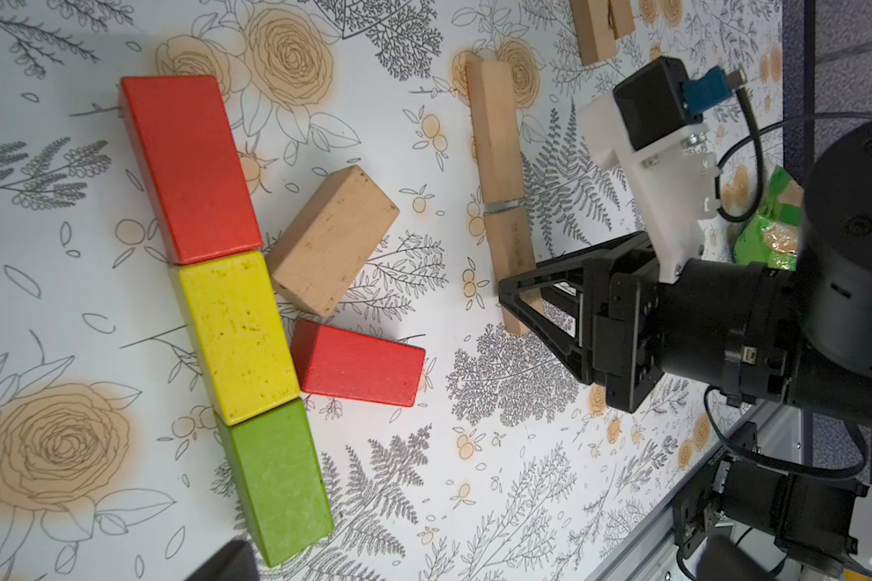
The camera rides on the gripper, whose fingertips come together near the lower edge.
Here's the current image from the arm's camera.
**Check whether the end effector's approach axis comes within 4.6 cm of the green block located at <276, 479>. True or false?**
false

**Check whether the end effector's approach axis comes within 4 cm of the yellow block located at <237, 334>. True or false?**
false

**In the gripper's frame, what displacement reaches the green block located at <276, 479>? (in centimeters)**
left: 8.0 cm; down: 5.7 cm; forward: 7.3 cm

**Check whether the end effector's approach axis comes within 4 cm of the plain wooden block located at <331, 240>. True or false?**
false

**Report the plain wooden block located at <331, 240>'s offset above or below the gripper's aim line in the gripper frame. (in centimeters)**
up: 2.3 cm

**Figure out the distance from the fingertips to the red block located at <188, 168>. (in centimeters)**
roughly 15.2 cm

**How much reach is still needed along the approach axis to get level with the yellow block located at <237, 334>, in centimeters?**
roughly 8.7 cm

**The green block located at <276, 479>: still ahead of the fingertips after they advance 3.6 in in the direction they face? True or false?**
false

